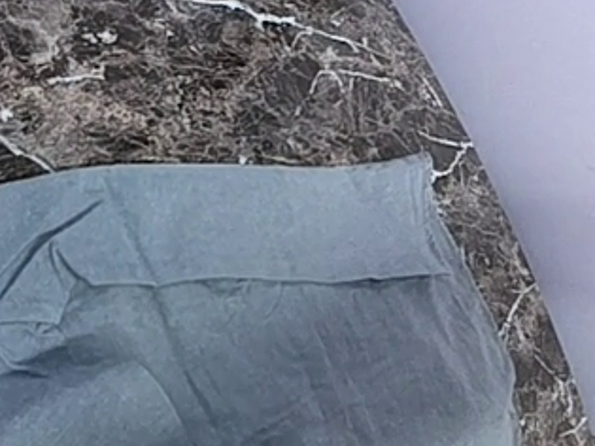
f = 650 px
1. Need to know if point 50,218 is further from the camera than point 488,172. Return a boolean.
false
2. Which is closest to the camera between the rumpled grey shirt at 150,369 and point 469,34?
rumpled grey shirt at 150,369
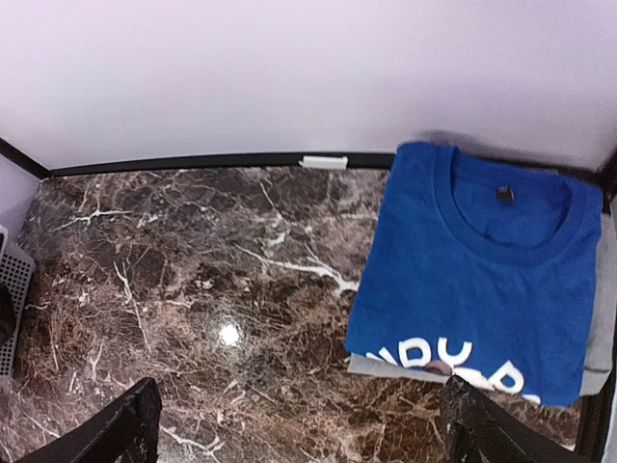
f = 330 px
3. Need to know if point 133,399 is further from the camera than point 302,52. Return a boolean.
false
4. Which is closest to the camera between point 326,49 and point 183,441?
point 326,49
